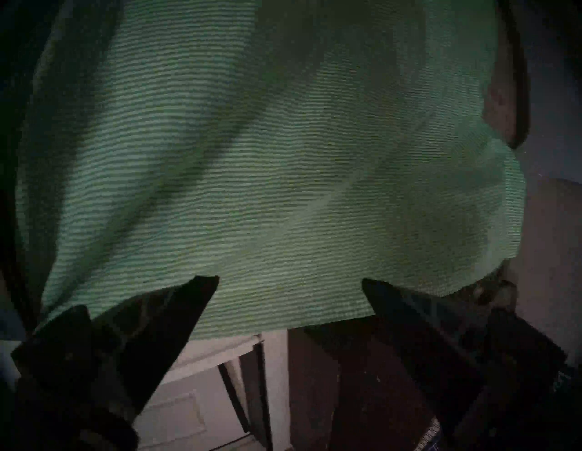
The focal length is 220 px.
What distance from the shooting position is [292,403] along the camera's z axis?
90.8cm

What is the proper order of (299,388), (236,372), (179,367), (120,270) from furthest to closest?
(236,372) → (299,388) → (179,367) → (120,270)

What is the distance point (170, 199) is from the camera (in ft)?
0.762

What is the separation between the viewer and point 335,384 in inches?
24.21

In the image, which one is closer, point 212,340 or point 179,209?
point 179,209

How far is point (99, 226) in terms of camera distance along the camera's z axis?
185 mm

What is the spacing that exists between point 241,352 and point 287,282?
58.5 centimetres

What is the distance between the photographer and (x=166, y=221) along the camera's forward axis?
0.232m

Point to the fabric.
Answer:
(267,174)

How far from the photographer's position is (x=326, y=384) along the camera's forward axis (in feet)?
2.156

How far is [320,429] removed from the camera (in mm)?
733

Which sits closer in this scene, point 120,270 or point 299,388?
point 120,270

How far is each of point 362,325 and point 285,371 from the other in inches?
15.30

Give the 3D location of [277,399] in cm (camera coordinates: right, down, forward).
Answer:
(-5.2, 76.6, 87.6)

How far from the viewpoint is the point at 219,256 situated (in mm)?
251

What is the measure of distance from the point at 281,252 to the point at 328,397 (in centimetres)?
66.5

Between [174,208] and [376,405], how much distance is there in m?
0.930

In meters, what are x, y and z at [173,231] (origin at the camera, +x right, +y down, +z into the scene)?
(-0.128, 0.007, 0.235)
